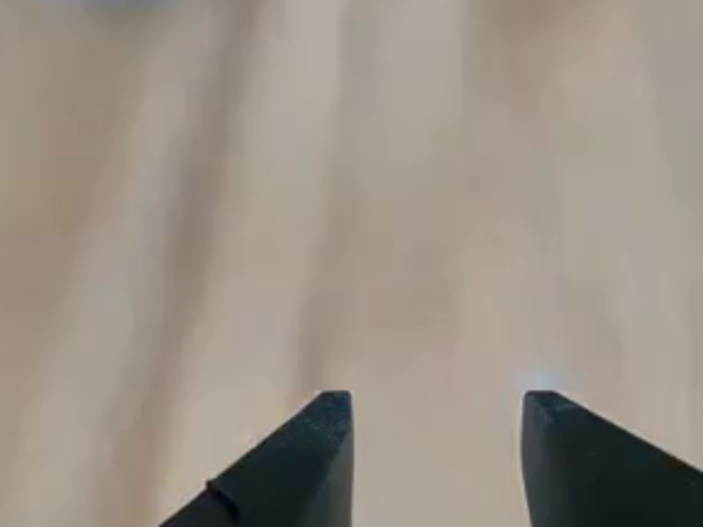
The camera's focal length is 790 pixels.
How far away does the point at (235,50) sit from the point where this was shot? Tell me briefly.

Estimated at 36.9 cm.

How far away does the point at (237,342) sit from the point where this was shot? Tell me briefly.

About 28.6 cm.

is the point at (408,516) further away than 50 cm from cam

Nope.

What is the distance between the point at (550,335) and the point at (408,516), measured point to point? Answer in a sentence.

They're about 9.3 cm apart.

